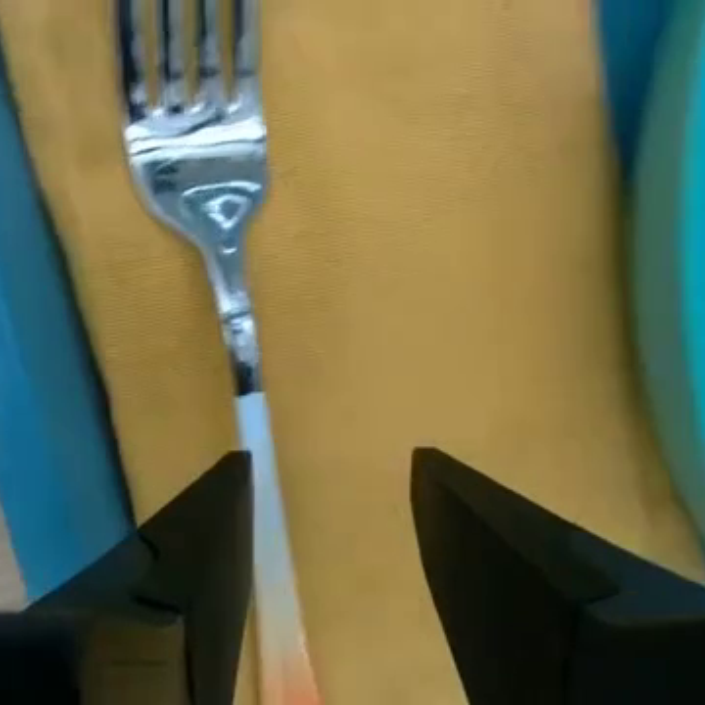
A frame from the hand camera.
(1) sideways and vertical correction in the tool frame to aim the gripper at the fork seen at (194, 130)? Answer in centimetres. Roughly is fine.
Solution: Left by 2 centimetres / up by 6 centimetres
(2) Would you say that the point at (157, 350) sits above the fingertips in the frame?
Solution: Yes
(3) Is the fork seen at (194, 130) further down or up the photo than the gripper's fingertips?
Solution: Up
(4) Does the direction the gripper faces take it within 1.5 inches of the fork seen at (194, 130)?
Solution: No
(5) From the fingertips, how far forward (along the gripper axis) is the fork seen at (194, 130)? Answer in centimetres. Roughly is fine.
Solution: About 3 centimetres
